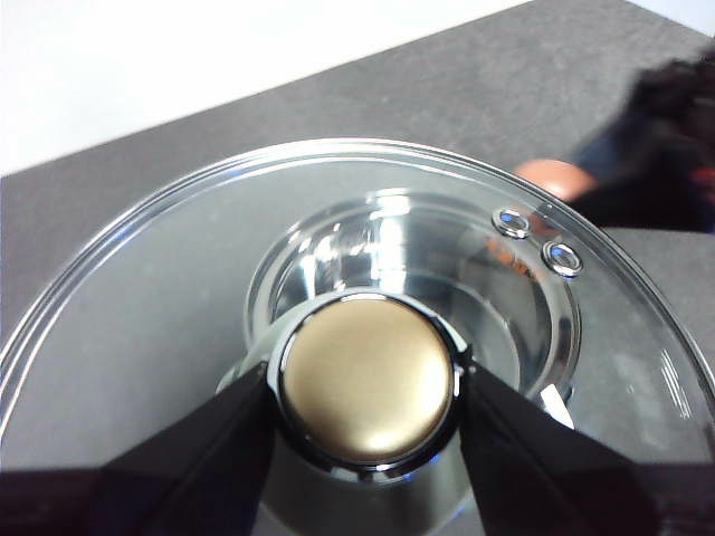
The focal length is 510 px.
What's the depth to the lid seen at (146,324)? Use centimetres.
17.0
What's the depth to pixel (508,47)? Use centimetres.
87.9
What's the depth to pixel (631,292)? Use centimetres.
17.8
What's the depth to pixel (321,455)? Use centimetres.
9.8
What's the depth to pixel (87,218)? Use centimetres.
63.4
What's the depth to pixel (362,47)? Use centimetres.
85.8
